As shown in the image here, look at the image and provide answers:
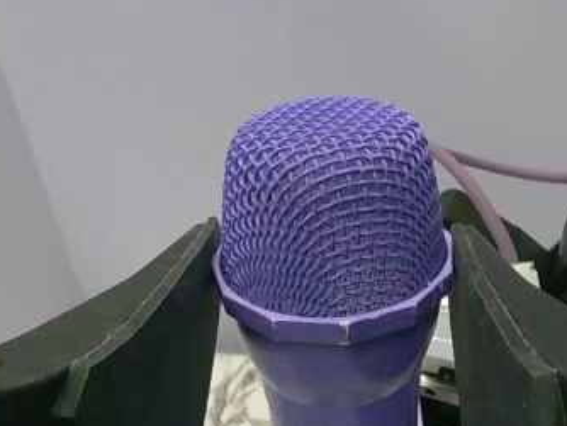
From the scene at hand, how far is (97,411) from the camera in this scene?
83 millimetres

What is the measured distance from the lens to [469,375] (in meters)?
0.12

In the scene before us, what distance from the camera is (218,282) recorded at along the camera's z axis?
135 millimetres

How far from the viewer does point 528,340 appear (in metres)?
0.08

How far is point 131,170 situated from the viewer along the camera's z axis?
32.62 inches

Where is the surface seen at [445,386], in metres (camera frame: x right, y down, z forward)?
(0.085, 0.090, 0.348)

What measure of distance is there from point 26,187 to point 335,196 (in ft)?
2.62

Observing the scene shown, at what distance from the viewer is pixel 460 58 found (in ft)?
2.04

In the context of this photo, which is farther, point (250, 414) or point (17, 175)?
point (17, 175)

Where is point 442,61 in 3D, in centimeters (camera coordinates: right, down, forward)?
(15.5, -14.8, 62.9)

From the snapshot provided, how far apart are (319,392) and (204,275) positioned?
32mm

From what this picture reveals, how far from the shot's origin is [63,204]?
35.15 inches

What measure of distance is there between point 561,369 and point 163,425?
6.3 cm

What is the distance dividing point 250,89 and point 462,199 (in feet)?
1.21

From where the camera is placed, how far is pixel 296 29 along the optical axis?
26.14 inches

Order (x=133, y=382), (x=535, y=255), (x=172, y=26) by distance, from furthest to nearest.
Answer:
1. (x=172, y=26)
2. (x=535, y=255)
3. (x=133, y=382)

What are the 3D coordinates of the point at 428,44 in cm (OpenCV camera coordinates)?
(14.1, -16.3, 62.6)

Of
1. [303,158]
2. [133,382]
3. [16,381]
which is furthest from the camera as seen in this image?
[303,158]

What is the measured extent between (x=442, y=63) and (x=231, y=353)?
450 mm

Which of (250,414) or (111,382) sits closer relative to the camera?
(111,382)

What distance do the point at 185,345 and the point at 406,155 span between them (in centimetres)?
5.3

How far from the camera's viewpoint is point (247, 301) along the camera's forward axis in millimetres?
129

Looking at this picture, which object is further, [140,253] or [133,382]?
[140,253]
